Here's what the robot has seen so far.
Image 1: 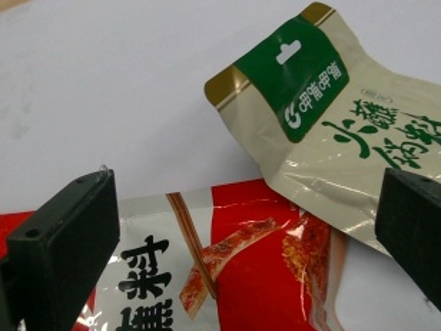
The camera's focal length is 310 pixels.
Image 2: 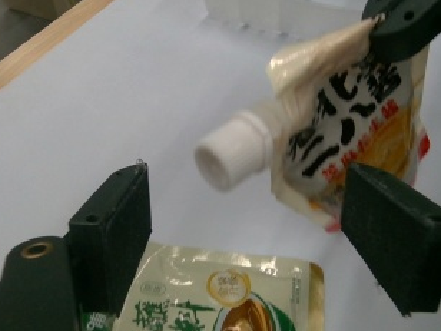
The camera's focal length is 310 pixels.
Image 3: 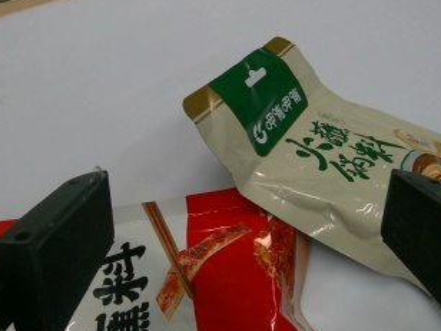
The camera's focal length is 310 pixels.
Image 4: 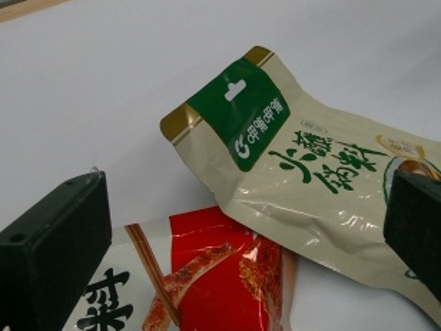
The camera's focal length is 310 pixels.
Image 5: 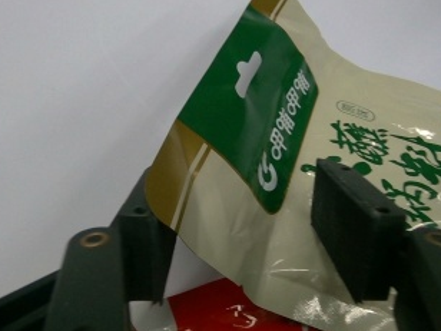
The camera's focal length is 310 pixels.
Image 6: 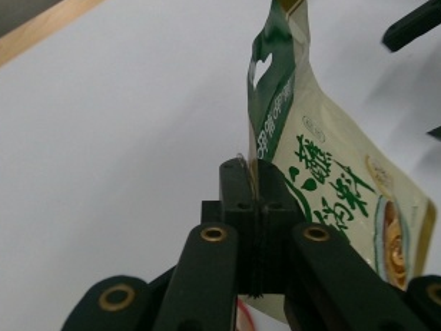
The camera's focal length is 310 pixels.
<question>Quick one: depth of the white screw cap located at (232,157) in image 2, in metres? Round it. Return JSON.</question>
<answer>{"answer_m": 0.09}</answer>
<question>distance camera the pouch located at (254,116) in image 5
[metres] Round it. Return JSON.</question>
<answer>{"answer_m": 0.11}</answer>
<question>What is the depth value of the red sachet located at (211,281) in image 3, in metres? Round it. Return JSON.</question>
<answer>{"answer_m": 0.13}</answer>
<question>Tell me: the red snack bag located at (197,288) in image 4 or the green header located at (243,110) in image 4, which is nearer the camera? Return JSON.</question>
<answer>{"answer": "red snack bag"}</answer>
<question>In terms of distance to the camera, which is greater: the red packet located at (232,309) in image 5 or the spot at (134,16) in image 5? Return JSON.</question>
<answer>{"answer": "spot at (134,16) in image 5"}</answer>
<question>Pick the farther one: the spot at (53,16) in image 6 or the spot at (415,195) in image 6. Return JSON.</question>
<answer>{"answer": "spot at (53,16) in image 6"}</answer>
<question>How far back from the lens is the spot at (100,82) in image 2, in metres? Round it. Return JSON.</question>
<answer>{"answer_m": 0.35}</answer>
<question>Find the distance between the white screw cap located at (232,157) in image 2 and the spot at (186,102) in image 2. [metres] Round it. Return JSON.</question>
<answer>{"answer_m": 0.25}</answer>
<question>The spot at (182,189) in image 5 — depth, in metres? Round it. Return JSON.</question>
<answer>{"answer_m": 0.08}</answer>
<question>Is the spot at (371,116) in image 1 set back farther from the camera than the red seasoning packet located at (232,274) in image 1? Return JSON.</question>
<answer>{"answer": true}</answer>
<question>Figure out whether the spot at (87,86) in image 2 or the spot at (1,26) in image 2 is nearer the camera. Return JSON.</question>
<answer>{"answer": "spot at (87,86) in image 2"}</answer>
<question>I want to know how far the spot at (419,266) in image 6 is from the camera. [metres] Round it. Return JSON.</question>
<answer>{"answer_m": 0.19}</answer>
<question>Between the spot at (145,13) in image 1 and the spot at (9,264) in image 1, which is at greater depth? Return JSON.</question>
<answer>{"answer": "spot at (145,13) in image 1"}</answer>
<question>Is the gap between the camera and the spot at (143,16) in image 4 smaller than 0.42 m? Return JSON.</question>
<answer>{"answer": true}</answer>
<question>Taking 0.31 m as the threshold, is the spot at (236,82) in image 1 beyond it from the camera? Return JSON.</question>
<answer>{"answer": false}</answer>
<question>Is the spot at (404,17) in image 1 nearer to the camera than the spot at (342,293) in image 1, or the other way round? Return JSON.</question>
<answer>{"answer": "spot at (342,293) in image 1"}</answer>
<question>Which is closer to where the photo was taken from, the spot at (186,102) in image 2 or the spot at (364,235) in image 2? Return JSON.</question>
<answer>{"answer": "spot at (364,235) in image 2"}</answer>
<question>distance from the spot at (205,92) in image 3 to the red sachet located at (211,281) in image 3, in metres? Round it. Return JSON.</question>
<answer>{"answer_m": 0.09}</answer>
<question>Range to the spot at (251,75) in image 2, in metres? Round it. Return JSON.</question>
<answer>{"answer_m": 0.34}</answer>
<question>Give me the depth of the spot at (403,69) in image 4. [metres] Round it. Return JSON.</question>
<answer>{"answer_m": 0.25}</answer>
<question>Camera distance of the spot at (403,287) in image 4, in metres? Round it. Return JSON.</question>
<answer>{"answer_m": 0.14}</answer>
